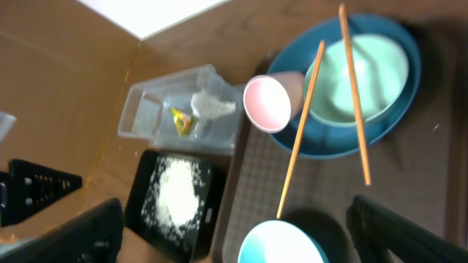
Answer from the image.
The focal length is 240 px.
For lining up with the wooden chopstick seen at column 306, row 109, which lateral direction is correct for the gripper?

right

Which side of the image would the mint green bowl seen at column 381, row 59 move toward on its way to the wooden chopstick seen at column 306, row 109, the left or the right?

left

As seen in this image, should the gripper go down or up to line up with the mint green bowl seen at column 381, row 59?

up

